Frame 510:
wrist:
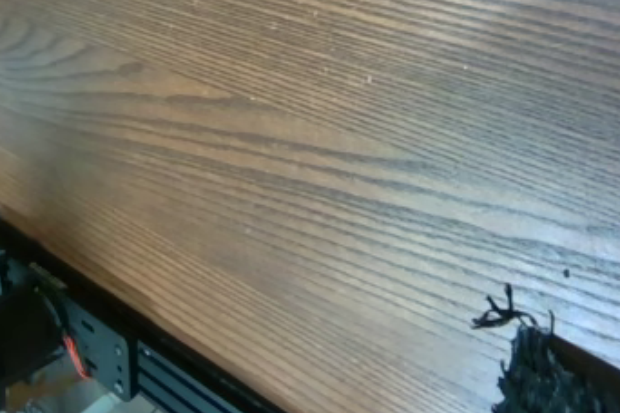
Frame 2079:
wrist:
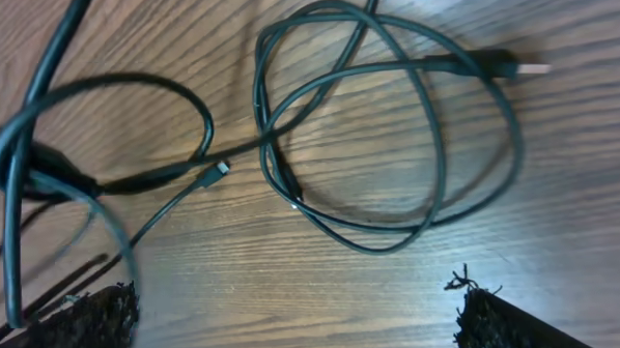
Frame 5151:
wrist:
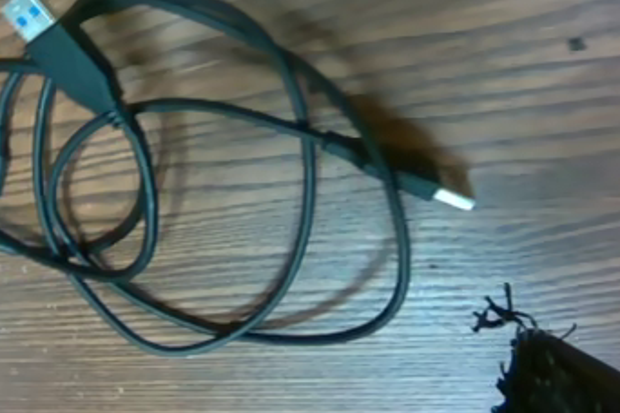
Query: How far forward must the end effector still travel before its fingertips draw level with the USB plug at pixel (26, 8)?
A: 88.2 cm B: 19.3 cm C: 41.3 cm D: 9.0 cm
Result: D
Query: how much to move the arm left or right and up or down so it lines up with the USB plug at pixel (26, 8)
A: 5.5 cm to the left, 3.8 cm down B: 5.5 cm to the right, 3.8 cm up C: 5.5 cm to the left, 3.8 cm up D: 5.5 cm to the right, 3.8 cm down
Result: C
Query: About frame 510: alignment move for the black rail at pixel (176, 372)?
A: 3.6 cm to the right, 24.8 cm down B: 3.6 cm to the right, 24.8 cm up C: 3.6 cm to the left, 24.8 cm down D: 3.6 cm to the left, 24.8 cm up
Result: C
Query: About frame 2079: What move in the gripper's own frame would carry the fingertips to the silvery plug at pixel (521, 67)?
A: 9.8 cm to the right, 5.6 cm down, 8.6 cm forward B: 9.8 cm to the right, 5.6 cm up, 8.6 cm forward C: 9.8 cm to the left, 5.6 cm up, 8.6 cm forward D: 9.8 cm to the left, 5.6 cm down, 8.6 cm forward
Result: B
